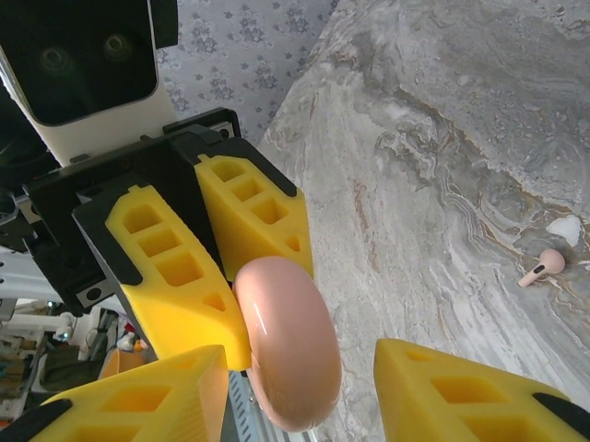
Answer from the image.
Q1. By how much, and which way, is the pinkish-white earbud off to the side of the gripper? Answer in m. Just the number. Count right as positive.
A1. 0.166

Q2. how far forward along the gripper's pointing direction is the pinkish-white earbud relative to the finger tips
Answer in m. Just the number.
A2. 0.129

